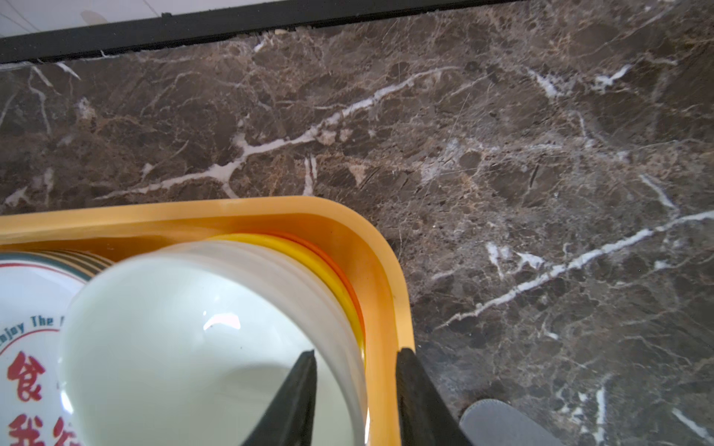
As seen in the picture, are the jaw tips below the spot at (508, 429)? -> No.
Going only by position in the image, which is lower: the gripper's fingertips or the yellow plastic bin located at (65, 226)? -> The gripper's fingertips.
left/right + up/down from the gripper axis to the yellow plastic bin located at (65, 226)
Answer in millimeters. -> Left by 138 mm and up by 32 mm.
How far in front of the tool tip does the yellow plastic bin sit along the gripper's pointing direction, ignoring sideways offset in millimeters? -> 45 mm.
